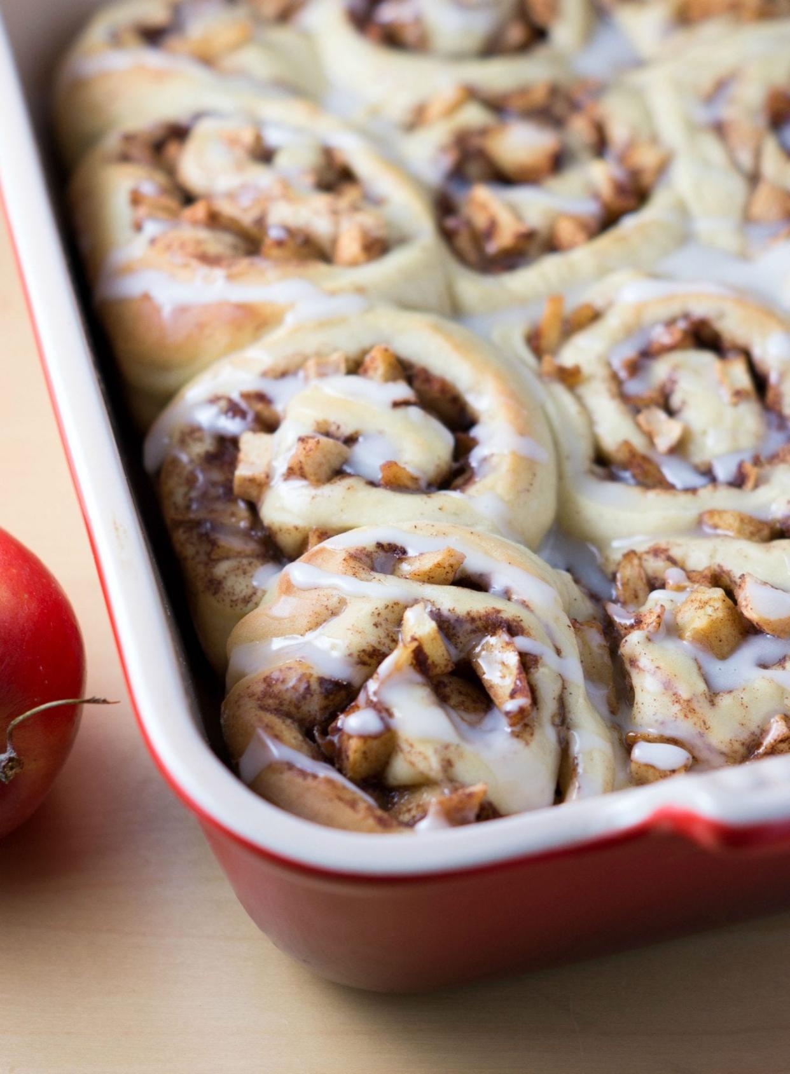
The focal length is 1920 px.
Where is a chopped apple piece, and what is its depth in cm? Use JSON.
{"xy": [503, 676], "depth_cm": 37.1}
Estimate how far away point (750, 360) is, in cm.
45.5
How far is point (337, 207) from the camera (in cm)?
47.1
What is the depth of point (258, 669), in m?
0.380
